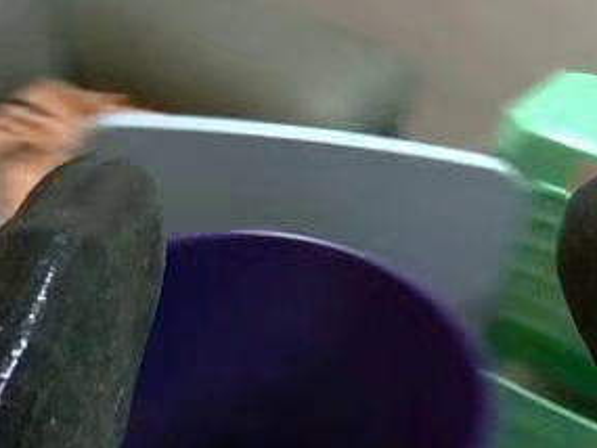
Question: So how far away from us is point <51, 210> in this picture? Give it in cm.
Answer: Point <51, 210> sits about 8.0 centimetres away.

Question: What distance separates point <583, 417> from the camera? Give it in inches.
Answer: Depth: 37.0 inches.

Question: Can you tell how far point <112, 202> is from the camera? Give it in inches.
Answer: Roughly 3.3 inches from the viewpoint.

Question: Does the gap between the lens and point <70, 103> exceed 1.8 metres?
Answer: No

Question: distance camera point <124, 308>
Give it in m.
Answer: Close to 0.085 metres.

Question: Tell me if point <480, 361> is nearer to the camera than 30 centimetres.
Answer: No

